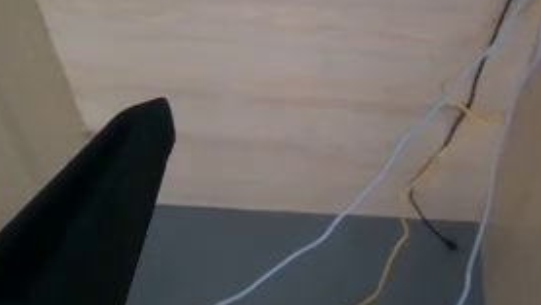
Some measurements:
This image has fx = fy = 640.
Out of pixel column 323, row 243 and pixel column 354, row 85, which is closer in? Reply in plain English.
Should be pixel column 354, row 85.
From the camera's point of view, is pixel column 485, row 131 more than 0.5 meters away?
Yes.
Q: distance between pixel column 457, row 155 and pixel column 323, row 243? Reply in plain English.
Around 0.34 meters.
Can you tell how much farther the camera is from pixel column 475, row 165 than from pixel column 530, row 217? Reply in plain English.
Around 0.25 meters, I think.
